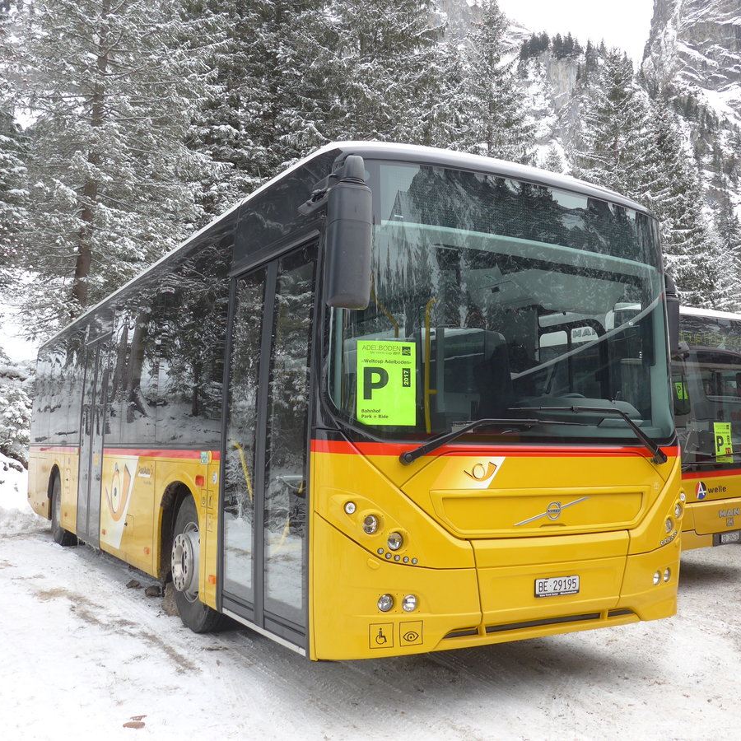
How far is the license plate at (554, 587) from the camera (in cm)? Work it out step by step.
Edge pixels: (534, 589), (579, 583)
Actual size: about 24.4 cm
Size in the image = sqrt((579 - 534)^2 + (589 - 583)^2) = 45 px
Focal length: about 830 px
Distance from the camera = focal length * actual size / size in the image = 830 * 24.4 / 45 = 450.0 cm
